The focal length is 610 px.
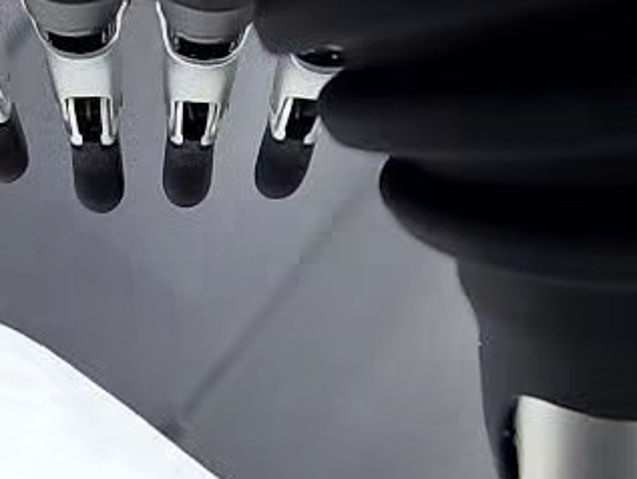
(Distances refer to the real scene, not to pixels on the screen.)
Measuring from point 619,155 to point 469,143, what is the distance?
14 millimetres

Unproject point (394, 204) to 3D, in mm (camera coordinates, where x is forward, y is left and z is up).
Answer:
(80, -9, 4)

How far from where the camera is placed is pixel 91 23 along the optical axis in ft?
0.383

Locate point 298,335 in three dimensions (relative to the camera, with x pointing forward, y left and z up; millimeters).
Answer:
(1478, 52, -234)

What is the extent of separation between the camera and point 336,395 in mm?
1484

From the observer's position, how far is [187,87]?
0.175 m

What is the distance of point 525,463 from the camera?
98 mm

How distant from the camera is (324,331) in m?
1.480

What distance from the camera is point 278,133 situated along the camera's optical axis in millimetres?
181

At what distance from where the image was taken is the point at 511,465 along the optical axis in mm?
104

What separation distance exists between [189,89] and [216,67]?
1.1 cm

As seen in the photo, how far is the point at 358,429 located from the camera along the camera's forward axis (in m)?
1.486

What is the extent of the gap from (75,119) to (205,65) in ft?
0.140

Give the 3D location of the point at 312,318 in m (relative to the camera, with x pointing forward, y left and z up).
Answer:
(1.478, 0.018, -0.194)

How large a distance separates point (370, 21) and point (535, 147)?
18 millimetres

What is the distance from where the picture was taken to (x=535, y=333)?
3.18 inches
